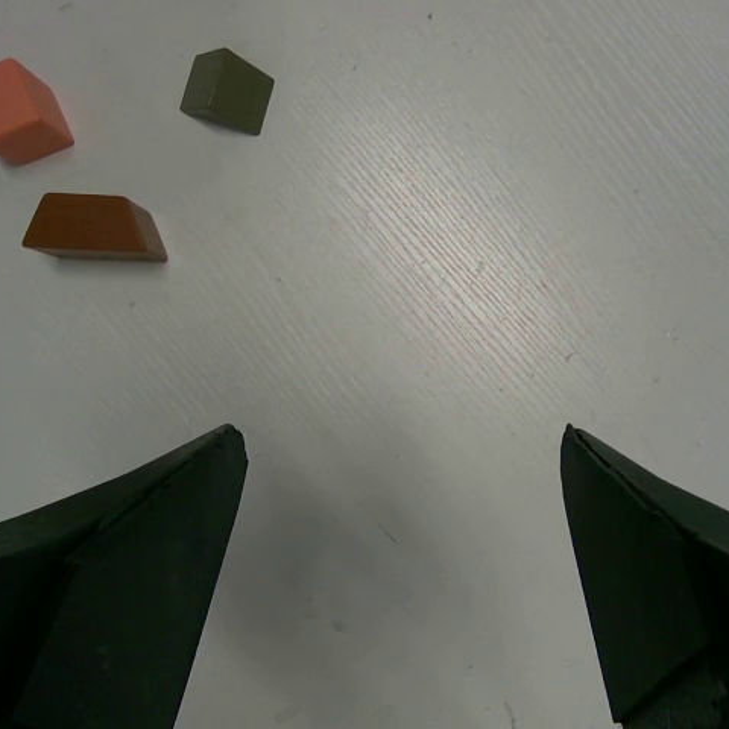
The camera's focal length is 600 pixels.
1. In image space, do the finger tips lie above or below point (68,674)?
above
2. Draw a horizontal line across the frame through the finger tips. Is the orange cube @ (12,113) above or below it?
above
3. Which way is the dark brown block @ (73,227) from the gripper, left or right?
left
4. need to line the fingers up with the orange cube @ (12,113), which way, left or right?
left
